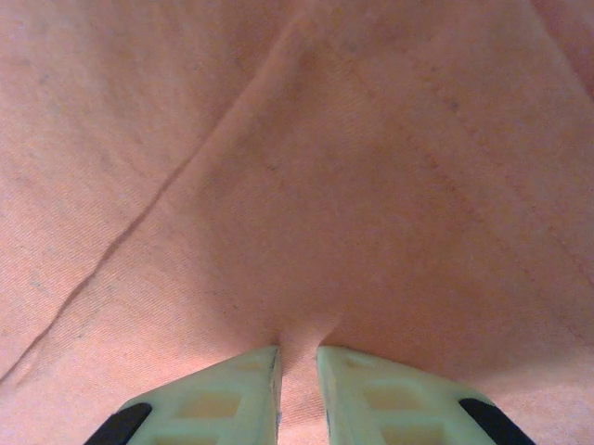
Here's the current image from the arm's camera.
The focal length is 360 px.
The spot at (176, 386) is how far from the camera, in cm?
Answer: 6.9 centimeters.
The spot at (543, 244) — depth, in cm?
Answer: 6.6 centimeters.
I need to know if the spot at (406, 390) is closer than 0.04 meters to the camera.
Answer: No.
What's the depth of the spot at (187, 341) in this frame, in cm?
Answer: 10.3 centimeters.
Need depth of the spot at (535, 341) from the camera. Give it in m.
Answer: 0.077 meters.
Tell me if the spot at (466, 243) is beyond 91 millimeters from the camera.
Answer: No.
